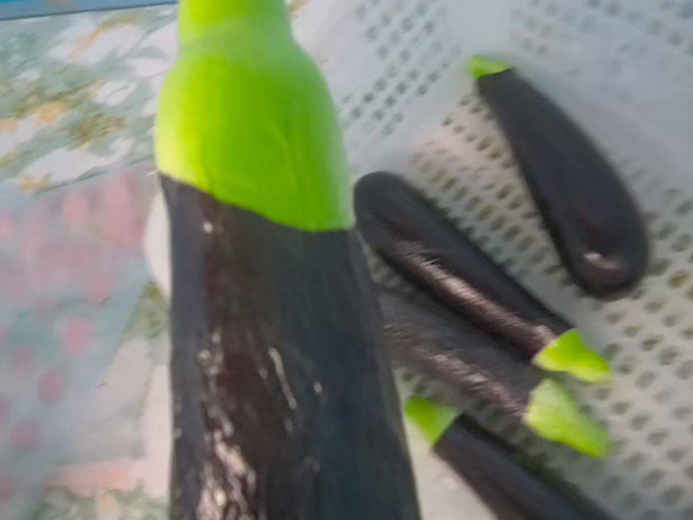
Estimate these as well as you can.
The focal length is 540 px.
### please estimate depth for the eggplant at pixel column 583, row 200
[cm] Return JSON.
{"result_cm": 26.2}

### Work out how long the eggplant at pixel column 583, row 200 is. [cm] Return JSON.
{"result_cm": 11.9}

